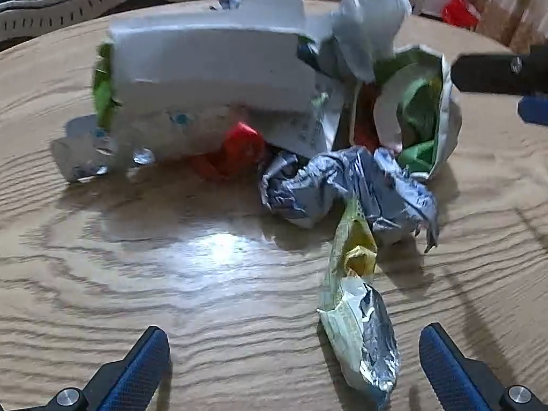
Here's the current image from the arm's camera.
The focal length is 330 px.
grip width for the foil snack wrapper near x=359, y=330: 2.5 centimeters
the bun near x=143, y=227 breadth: Not in frame
